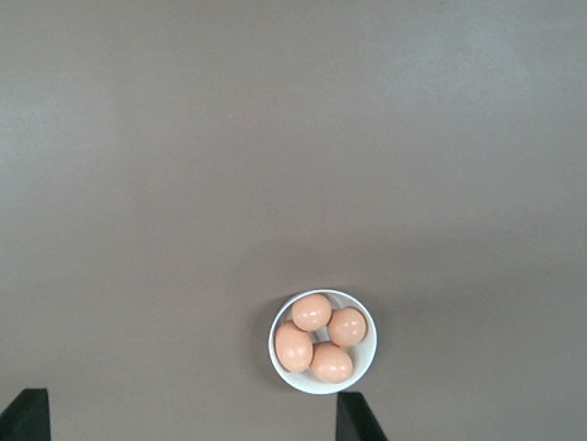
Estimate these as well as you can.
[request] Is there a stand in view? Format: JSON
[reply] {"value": false}
[request] Point to a bowl, then give the depth in metres. Format: JSON
[reply] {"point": [324, 338], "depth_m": 0.56}
